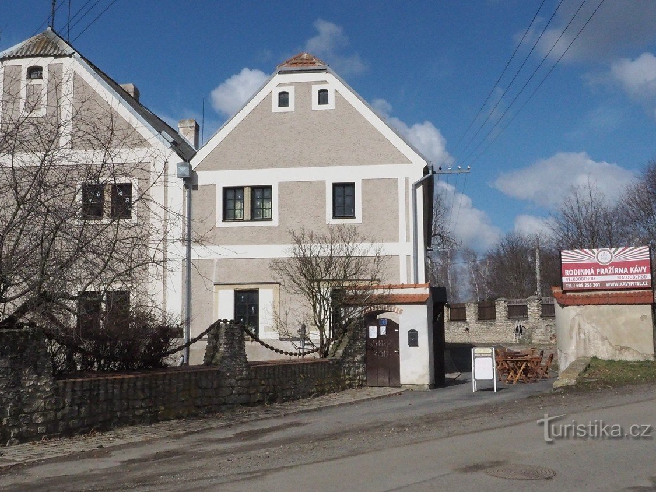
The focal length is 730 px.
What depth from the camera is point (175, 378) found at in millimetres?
13531

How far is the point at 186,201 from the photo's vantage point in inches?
901

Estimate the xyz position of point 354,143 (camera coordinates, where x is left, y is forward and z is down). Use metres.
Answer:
(-0.83, 22.91, -3.21)

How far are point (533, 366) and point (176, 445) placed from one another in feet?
42.5

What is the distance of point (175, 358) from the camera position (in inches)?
743

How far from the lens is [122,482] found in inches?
333

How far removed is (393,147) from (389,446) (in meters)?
14.0

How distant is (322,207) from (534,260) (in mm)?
50524

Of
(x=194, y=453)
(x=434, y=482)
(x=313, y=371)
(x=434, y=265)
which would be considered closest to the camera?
(x=434, y=482)

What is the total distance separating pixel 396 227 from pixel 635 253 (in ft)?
21.9

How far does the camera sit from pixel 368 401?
16749 mm

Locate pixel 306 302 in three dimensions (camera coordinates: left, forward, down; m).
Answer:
(0.65, 21.77, 1.67)

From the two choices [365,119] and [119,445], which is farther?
[365,119]

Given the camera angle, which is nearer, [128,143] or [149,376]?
[149,376]

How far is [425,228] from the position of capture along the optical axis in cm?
2581

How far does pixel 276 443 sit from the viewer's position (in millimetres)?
11015

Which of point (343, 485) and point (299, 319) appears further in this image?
point (299, 319)

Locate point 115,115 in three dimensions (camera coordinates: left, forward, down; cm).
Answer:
(624, 2125, -385)

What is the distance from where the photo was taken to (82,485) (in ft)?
27.5

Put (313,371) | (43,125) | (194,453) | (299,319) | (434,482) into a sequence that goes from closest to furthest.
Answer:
(434,482)
(194,453)
(43,125)
(313,371)
(299,319)

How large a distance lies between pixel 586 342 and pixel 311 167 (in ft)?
31.0

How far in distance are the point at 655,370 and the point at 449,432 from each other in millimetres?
8822

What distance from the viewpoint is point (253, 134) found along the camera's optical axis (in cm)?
2310
